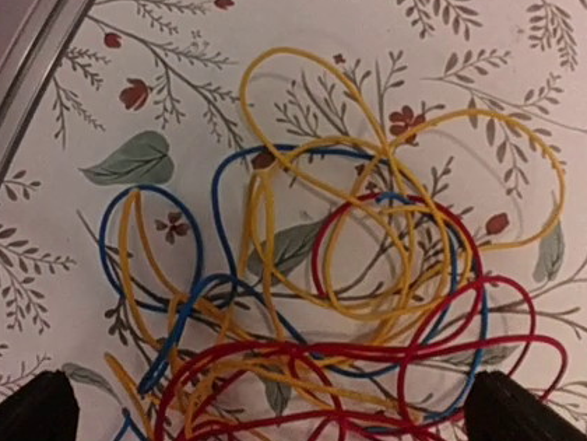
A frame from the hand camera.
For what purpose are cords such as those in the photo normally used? Tying or fastening things
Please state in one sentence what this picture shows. The picture shows a tangle of yellow, blue and red cords lying on a pale surface with a floral and leaf pattern.
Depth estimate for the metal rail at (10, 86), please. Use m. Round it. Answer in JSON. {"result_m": 0.18}
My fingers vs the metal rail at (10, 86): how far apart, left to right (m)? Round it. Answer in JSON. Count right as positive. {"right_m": -0.11}
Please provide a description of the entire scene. Loose yellow, blue and red cords lie tangled together on a pale surface printed with red flowers, green leaves and thin branches. A metallic-looking edge or rail crosses the upper left corner. Two dark, rounded shapes, probably the gripper's fingertips, are visible at the lower left and lower right.
